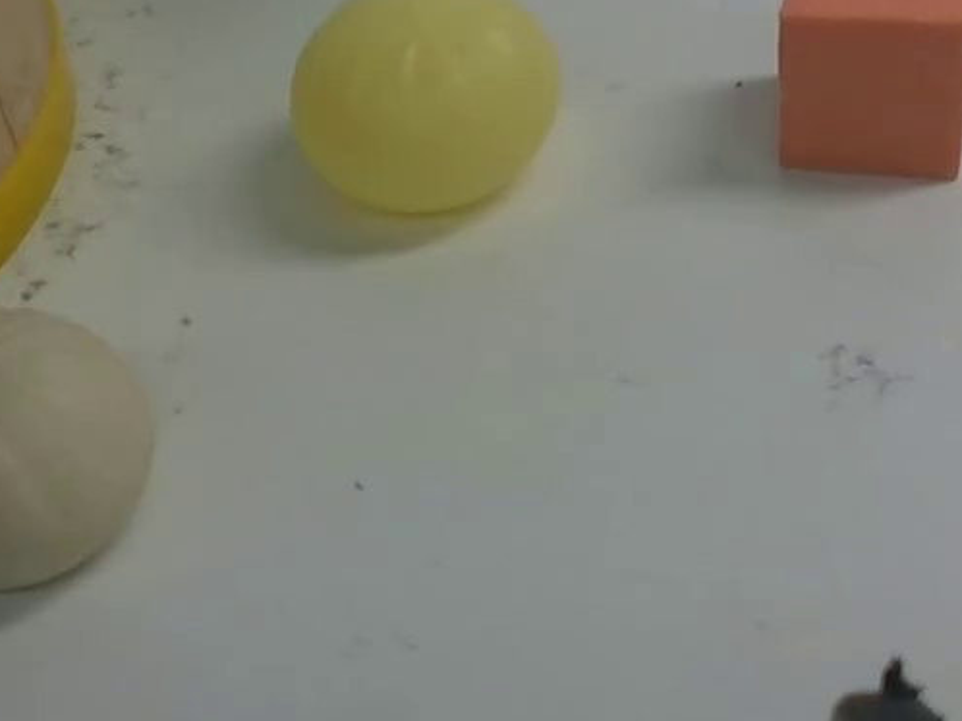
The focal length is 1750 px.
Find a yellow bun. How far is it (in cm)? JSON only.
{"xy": [427, 89], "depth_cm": 34.0}
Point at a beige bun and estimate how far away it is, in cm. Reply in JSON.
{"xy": [0, 443], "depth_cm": 29.0}
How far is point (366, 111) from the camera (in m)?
0.343
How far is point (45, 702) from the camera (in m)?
0.291
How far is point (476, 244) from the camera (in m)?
0.354
